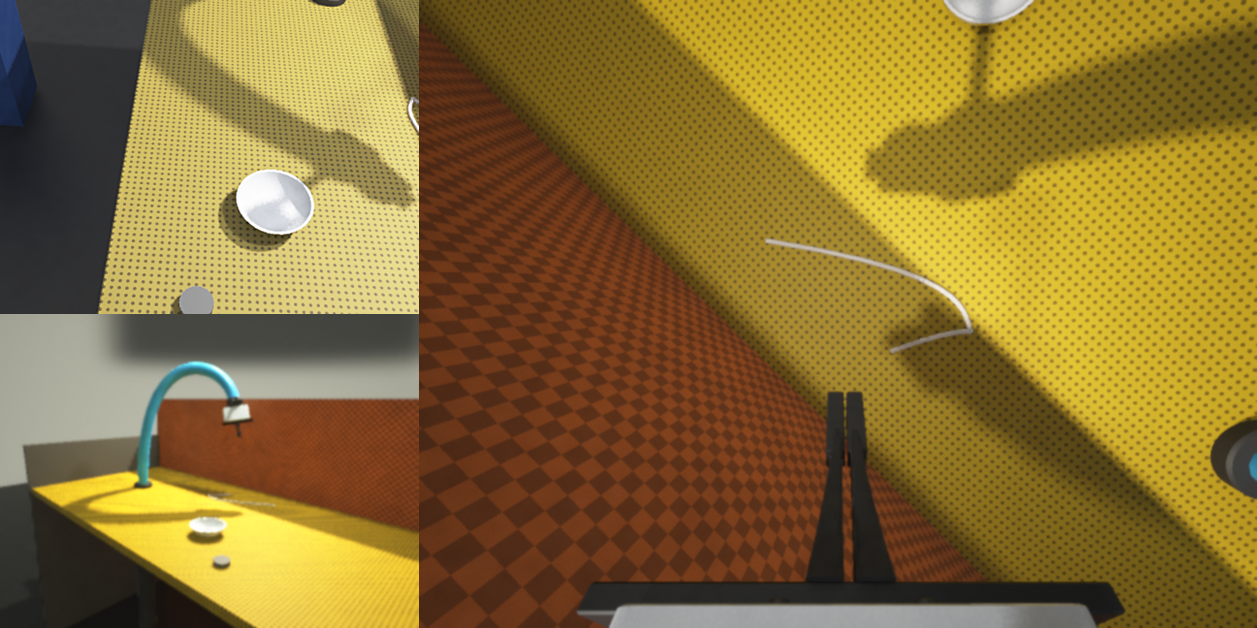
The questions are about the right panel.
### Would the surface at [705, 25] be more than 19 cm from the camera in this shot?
Yes

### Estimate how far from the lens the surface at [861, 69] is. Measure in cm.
36.7 cm

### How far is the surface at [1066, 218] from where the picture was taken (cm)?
35.1 cm

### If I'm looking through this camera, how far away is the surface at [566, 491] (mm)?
163 mm

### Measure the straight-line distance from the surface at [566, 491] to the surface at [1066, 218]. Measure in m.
0.507 m

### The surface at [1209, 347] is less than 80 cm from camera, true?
Yes

